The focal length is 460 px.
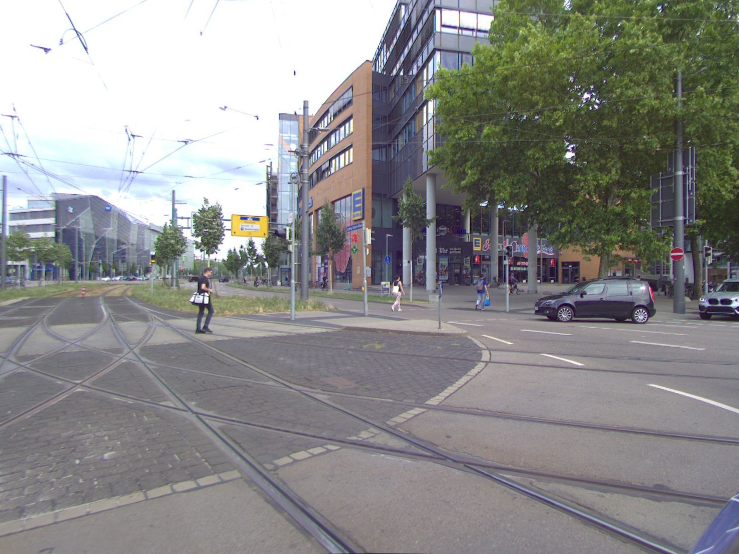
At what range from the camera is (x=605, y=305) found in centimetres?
1626

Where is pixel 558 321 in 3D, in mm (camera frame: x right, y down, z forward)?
(6607, 1498, 15941)

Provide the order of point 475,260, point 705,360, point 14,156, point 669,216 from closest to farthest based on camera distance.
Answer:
point 705,360
point 14,156
point 669,216
point 475,260

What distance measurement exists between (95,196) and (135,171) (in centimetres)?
999

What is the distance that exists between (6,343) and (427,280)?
31.2 metres

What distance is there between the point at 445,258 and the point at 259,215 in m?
19.9

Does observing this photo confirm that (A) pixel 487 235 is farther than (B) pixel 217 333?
Yes

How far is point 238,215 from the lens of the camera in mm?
45752

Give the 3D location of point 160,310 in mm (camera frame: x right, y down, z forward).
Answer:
(-9156, 1420, 20250)

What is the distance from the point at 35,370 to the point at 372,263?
4207 cm

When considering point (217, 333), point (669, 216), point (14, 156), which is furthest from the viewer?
point (669, 216)

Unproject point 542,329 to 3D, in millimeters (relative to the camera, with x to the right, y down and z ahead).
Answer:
(4812, 1416, 12718)

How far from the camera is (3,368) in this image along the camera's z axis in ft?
25.1

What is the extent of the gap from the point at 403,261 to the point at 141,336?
1404 inches

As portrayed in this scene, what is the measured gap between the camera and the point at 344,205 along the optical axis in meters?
57.0

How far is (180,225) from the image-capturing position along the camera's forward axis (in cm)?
4368

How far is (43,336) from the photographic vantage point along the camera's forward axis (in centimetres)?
1163

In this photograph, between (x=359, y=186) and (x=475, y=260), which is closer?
(x=359, y=186)

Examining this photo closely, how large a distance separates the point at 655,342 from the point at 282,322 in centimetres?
1026

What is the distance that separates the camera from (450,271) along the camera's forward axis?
5600 centimetres

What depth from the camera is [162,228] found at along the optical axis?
1519 inches

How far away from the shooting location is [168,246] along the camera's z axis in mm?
38310

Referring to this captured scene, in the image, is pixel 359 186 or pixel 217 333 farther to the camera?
pixel 359 186
